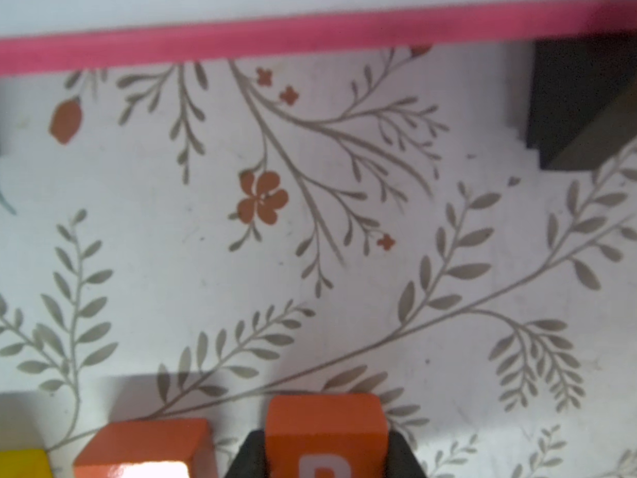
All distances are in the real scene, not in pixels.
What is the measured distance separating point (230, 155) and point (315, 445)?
0.068 meters

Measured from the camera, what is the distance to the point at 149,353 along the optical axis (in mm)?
93

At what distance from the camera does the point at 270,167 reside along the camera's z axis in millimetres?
86

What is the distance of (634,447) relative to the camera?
9.7 centimetres

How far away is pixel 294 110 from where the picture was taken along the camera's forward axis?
3.29 inches

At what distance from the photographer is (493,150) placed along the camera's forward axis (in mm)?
84

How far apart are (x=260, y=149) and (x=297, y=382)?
2.30 inches

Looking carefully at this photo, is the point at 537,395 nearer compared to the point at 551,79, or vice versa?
the point at 551,79

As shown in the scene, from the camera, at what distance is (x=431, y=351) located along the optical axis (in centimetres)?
9.3

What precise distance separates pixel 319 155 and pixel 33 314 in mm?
84

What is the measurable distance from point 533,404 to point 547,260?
0.128ft

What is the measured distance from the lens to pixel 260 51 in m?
0.062

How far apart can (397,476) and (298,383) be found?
33 millimetres

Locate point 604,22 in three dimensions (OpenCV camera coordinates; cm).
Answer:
(4.9, -3.4, 6.0)

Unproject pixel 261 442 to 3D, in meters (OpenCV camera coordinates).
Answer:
(-0.014, 0.049, 0.086)

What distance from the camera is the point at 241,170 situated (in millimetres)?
86

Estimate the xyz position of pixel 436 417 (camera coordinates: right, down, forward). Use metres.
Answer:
(0.034, 0.048, 0.096)

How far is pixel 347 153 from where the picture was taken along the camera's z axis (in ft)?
0.279

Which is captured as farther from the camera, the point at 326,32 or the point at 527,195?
the point at 527,195

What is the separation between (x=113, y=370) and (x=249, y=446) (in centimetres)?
4.3
